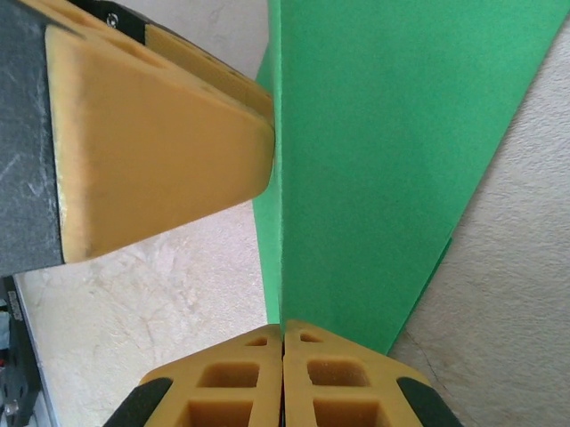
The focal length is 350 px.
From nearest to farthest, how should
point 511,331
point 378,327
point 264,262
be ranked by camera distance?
point 511,331, point 378,327, point 264,262

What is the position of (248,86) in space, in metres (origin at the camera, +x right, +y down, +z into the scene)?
(-0.011, -0.042, 0.117)

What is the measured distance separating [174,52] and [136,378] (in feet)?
0.569

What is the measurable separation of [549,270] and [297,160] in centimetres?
7.3

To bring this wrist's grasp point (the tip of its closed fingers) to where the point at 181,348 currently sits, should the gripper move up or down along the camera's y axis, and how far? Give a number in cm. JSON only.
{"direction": "down", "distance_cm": 3.3}

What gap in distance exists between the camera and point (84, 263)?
0.257m

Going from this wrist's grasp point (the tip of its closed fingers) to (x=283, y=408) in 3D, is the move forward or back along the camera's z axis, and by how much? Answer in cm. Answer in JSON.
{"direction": "back", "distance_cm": 3.3}

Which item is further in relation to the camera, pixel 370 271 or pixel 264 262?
pixel 264 262

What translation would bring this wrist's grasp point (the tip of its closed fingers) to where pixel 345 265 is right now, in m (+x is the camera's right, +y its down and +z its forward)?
(0.019, -0.017, 0.016)

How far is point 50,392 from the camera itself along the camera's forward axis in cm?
28.6

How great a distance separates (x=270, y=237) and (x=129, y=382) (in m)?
0.139

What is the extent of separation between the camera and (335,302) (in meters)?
0.110

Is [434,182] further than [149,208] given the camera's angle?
Yes

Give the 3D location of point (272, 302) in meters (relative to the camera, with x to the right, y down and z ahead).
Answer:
(-0.004, 0.035, 0.133)

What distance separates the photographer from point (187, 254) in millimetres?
172

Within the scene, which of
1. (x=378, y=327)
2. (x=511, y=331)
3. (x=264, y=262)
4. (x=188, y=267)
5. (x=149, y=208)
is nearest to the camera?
(x=149, y=208)

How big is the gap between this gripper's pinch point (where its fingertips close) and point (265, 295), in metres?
0.043

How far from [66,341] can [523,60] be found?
0.324 m

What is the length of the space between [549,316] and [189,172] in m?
0.085

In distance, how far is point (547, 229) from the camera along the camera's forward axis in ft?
0.264

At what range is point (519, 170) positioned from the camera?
8.5cm

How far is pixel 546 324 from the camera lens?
3.12 inches

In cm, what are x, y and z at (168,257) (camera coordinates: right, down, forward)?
(-6.0, 2.4, 18.3)

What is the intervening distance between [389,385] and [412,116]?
7.6 cm

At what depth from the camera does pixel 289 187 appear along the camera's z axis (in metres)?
0.115

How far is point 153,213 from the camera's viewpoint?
6.0 cm

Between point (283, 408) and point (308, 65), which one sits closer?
point (283, 408)
